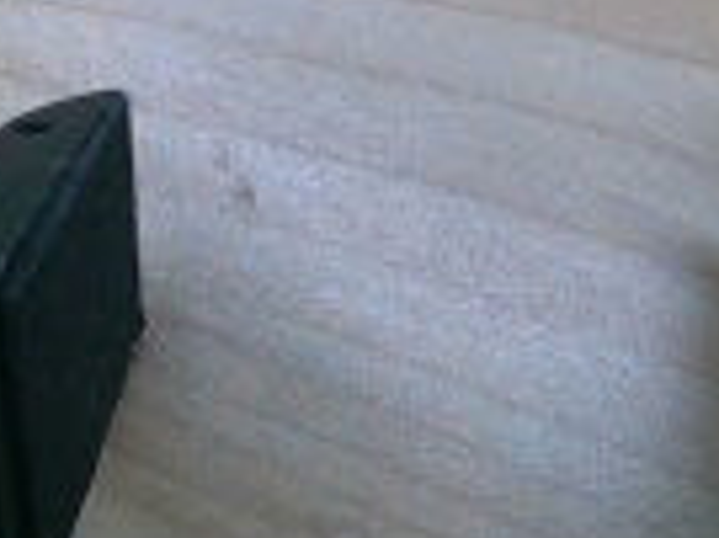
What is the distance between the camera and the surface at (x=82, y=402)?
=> 7.9 cm
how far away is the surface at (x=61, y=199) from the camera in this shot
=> 7.6 cm
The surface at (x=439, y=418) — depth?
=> 10.5 cm
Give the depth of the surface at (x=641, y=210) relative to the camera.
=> 11.3 cm
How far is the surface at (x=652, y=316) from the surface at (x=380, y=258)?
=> 2.6 cm
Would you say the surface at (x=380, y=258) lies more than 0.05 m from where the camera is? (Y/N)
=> Y
